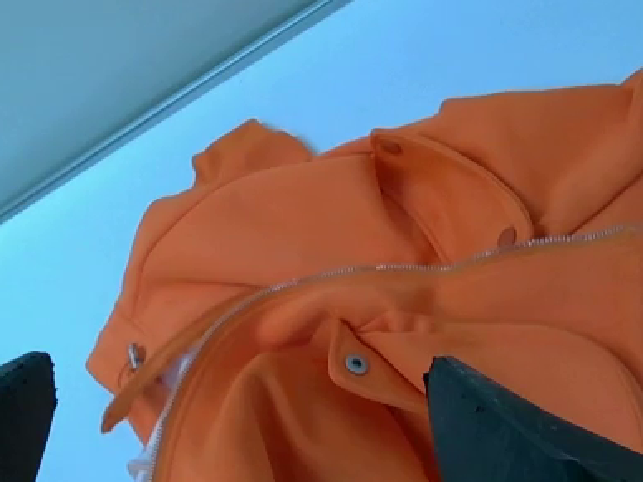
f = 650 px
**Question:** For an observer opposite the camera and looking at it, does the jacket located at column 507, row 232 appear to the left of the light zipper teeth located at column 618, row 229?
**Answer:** No

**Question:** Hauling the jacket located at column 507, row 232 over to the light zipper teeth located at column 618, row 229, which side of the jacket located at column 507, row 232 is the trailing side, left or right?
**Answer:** Left

